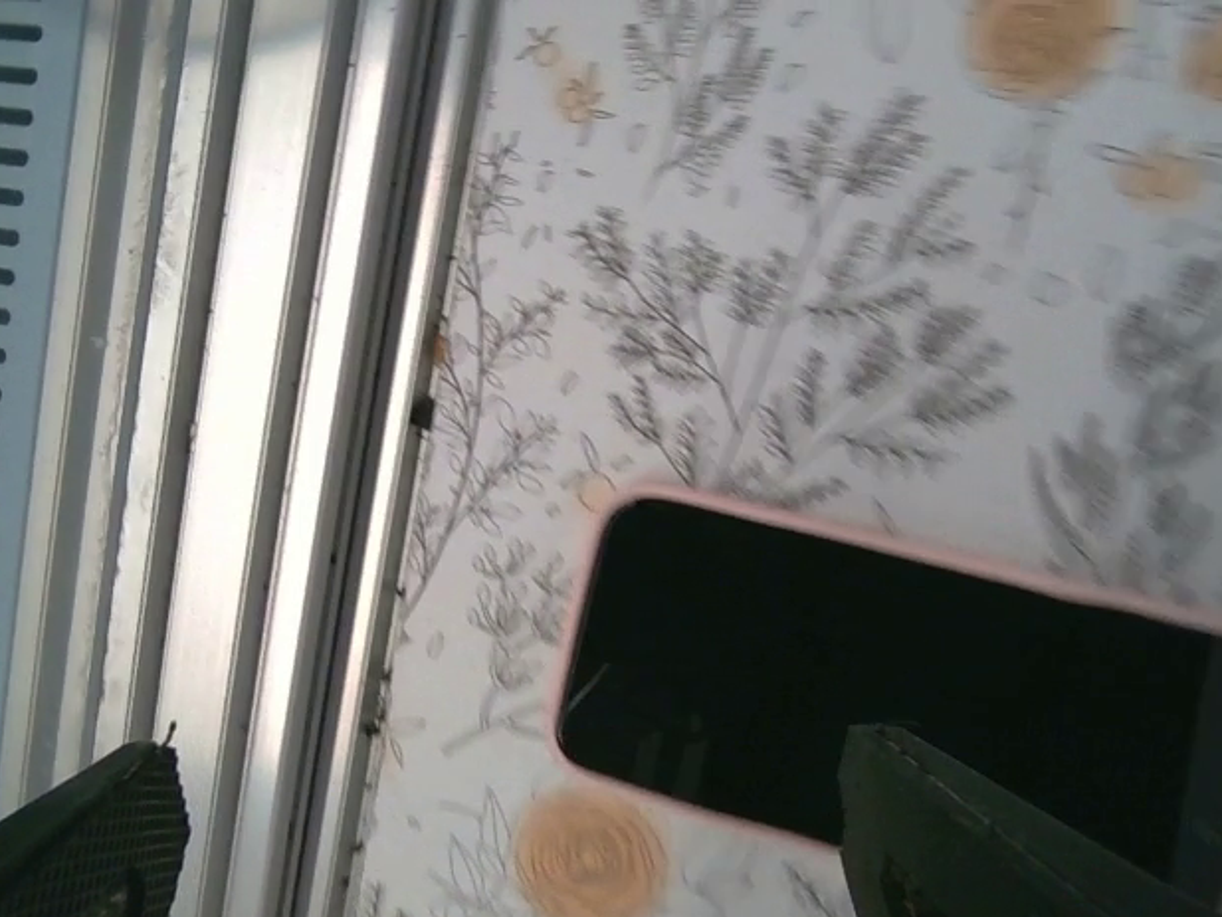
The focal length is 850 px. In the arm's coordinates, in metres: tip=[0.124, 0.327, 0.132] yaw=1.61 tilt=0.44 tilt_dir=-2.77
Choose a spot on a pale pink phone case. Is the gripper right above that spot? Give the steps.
Pale pink phone case: pixel (1211, 622)
Spot straight below the gripper: (596, 613)
Offset right in the image ~ 0.134 m
Offset up in the image ~ -0.002 m
Image right, in the arm's axes = (cos(yaw), sin(yaw)) = (cos(1.61), sin(1.61)) = (-0.039, 0.999)
Image up, in the arm's axes = (-sin(yaw), cos(yaw)) = (-0.999, -0.039)
Move = offset right * image right + offset up * image up = 0.134 * (-0.039, 0.999) + (-0.002) * (-0.999, -0.039) = (-0.003, 0.134) m
Goal = tip + move = (0.124, 0.327) + (-0.003, 0.134) = (0.121, 0.461) m
Length of the move = sqrt((-0.003)**2 + 0.134**2) = 0.134 m
Lined up (within 0.02 m)? 0.134 >= 0.02, so no
